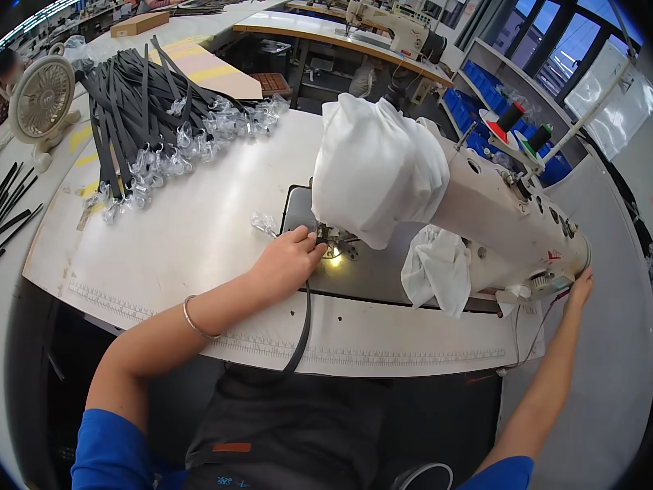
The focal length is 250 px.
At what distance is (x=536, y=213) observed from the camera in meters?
0.238

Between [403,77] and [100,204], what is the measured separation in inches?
66.50

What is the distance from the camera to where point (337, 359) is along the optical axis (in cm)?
31.7

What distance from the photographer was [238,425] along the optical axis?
35.0 centimetres

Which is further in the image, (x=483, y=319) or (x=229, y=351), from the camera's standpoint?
(x=483, y=319)

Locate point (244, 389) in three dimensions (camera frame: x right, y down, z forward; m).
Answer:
(-0.150, 0.269, 0.393)

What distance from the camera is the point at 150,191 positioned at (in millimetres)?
328

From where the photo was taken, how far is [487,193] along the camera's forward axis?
219 mm

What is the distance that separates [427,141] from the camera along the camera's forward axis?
8.34 inches

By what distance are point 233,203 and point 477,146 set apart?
6.484 ft

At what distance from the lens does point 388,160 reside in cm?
17.3

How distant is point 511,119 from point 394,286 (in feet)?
1.462

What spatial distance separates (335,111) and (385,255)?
0.881 ft

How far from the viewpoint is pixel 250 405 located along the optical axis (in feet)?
1.261

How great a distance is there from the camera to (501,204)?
0.223m

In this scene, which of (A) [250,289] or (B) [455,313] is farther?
(B) [455,313]

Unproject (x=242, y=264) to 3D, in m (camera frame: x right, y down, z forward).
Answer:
(-0.118, 0.027, 0.338)

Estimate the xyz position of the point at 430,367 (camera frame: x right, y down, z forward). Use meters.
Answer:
(0.168, 0.196, 0.343)

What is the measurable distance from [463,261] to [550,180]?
1.391 metres

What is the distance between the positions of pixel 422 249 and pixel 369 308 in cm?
14.9

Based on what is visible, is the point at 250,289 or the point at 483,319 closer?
the point at 250,289
